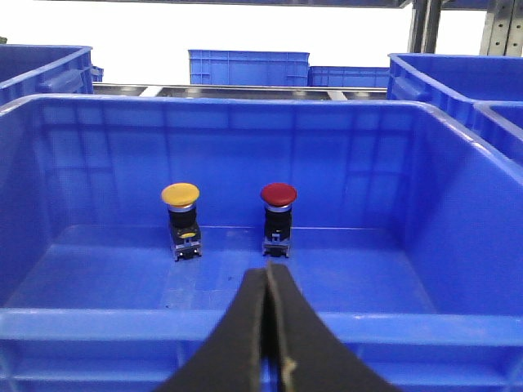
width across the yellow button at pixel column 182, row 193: 37 millimetres
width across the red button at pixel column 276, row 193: 36 millimetres
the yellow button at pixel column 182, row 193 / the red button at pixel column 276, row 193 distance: 94 millimetres
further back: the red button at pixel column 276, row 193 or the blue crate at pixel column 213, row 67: The blue crate
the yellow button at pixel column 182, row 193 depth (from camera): 397 millimetres
